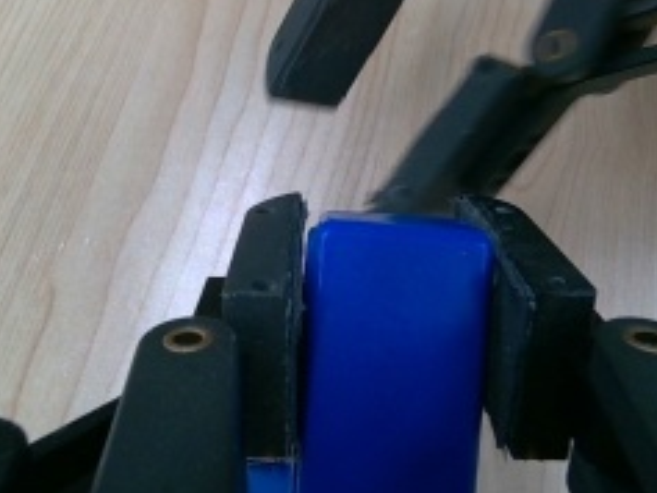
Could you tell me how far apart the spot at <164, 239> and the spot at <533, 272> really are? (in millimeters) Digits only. 128
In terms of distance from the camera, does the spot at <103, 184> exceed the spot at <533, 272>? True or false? True
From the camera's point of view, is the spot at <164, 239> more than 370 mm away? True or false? False
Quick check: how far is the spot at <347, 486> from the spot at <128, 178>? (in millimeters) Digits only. 139
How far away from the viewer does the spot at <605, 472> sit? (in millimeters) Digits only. 69
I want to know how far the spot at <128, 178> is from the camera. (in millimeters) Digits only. 187
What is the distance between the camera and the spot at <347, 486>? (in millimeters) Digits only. 75
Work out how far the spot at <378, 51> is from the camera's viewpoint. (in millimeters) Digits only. 205
